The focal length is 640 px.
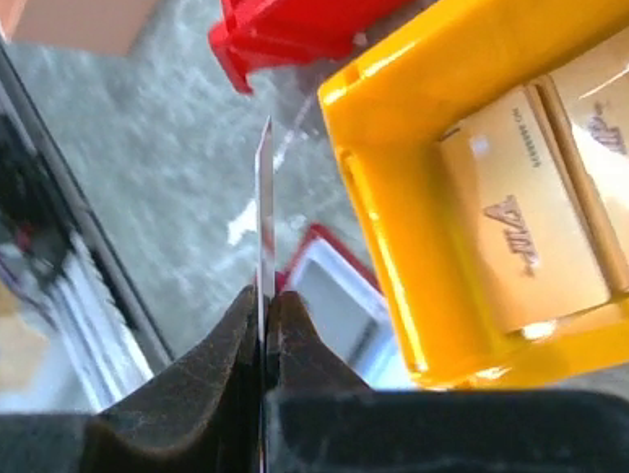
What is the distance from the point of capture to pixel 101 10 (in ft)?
1.403

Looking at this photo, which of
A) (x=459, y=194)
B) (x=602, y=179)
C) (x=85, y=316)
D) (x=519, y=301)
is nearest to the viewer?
(x=602, y=179)

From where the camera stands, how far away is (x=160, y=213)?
17.85 inches

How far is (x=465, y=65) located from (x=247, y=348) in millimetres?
157

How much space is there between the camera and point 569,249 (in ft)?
0.776

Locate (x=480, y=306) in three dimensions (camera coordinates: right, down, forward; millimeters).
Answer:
(69, 29, 268)

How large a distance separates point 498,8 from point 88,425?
19.0 cm

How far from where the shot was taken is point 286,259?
0.364 m

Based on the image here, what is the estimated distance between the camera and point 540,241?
0.804ft

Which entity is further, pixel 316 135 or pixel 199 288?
pixel 199 288

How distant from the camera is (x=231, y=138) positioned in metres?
0.393

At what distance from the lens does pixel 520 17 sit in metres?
0.202

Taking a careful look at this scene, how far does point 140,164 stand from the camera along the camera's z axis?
1.537ft

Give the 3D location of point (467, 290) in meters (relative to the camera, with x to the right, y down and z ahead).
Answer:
(0.064, 0.022, 0.269)

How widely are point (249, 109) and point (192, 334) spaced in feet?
0.515

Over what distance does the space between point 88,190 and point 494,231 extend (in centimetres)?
37.4

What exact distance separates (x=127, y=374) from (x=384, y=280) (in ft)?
0.999

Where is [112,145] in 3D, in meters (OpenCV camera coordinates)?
(-0.158, -0.071, 0.494)

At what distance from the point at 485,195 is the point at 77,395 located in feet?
1.575

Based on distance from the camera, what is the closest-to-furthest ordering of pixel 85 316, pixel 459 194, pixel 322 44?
pixel 459 194
pixel 322 44
pixel 85 316

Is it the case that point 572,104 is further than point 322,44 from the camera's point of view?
No

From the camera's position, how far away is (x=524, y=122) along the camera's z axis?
245 millimetres

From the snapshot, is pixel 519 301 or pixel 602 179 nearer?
pixel 602 179
